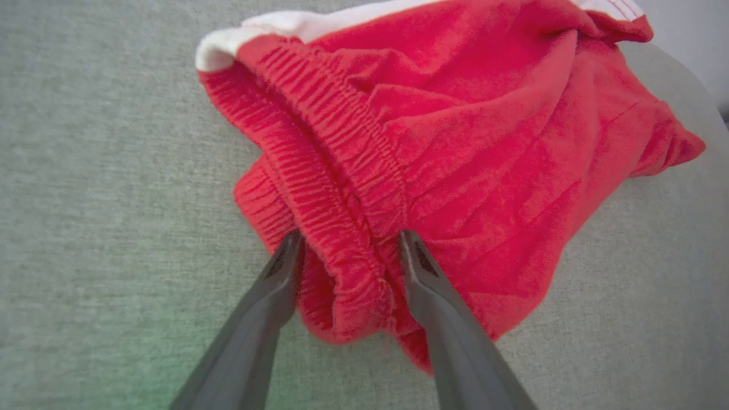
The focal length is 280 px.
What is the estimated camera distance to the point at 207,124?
9.8 cm

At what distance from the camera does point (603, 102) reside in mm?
163

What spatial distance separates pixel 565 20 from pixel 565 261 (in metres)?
0.151

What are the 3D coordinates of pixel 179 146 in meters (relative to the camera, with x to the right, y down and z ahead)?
(-0.061, -0.017, 0.093)

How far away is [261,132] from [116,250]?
0.055 meters

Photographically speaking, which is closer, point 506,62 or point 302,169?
point 302,169

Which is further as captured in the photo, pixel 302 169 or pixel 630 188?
pixel 630 188

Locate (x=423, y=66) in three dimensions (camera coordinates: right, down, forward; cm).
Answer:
(2.6, -5.6, 12.0)

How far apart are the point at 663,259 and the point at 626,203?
4.7cm

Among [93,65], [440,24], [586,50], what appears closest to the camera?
[93,65]

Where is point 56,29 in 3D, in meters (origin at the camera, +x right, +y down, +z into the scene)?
(-0.108, -0.059, 0.091)

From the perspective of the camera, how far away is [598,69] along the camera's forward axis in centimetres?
17.9

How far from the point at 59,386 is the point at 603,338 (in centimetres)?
21.8

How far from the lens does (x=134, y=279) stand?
80mm

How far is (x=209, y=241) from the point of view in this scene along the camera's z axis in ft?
0.290

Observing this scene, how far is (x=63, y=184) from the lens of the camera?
0.079 meters

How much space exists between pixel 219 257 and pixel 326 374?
0.170 feet

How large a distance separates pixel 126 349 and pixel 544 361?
0.158 meters

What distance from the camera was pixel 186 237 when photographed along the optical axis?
0.283 feet

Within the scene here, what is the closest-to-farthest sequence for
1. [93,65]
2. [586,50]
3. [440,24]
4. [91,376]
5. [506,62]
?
[91,376]
[93,65]
[440,24]
[506,62]
[586,50]

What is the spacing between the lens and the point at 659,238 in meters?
0.173

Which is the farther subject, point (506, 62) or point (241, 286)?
point (506, 62)

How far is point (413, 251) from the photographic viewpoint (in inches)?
3.42
